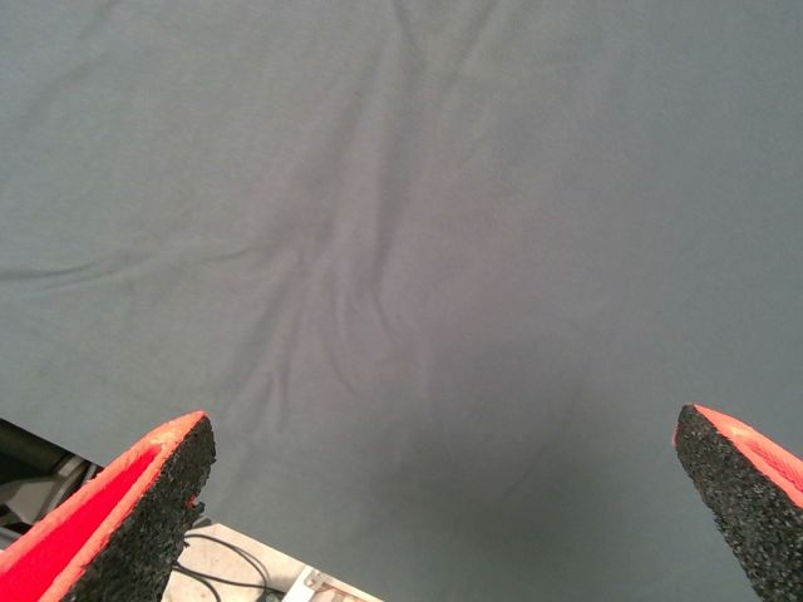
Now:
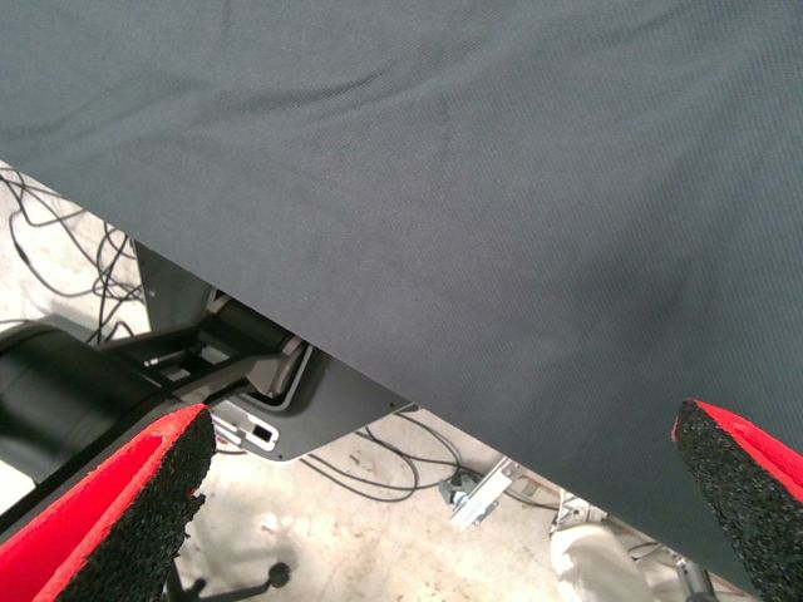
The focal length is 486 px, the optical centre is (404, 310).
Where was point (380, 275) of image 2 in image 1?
[90, 385]
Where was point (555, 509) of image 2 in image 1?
out of view
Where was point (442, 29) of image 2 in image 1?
[129, 245]
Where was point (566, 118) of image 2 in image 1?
[200, 296]
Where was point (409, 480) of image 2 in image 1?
out of view
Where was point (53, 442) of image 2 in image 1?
out of view
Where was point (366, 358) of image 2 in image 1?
[79, 443]
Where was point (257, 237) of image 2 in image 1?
out of view
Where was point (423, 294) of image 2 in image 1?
[119, 397]
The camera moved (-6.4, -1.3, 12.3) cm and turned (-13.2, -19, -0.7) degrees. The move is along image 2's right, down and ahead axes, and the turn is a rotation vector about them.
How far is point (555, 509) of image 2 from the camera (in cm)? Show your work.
Match in image 1: out of view, so can't triangulate
Depth ≈ 116.5 cm
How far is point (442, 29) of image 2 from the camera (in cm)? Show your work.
Match in image 1: (129, 245)
Lens distortion: small
Without the rotation = (129, 245) rotated by (13.2, 19, 0.7) degrees = (307, 137)
Parallax in x = 307 - 442 = -135 px
Pixels from centre = 307 - 404 = -97 px
Depth = (focal length * move right - pixels from centre * move ahead) / parallax = (486 * (-6.4) - (-97) * 12.3) / (-135) = (-3110.4 - (-1193.1)) / (-135) = -1917.3 / (-135) = 14.2 cm
